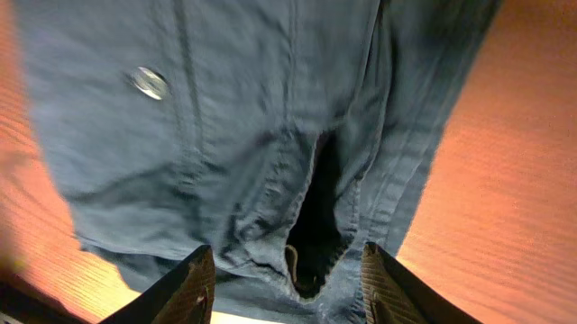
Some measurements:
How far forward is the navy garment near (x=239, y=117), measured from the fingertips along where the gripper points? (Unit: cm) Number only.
12.0

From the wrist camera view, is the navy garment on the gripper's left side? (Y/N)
Y

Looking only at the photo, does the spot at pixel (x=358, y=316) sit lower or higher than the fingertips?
lower

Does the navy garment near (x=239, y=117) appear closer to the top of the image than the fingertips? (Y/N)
Y

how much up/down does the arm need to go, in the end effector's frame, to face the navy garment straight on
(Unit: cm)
1.6 up

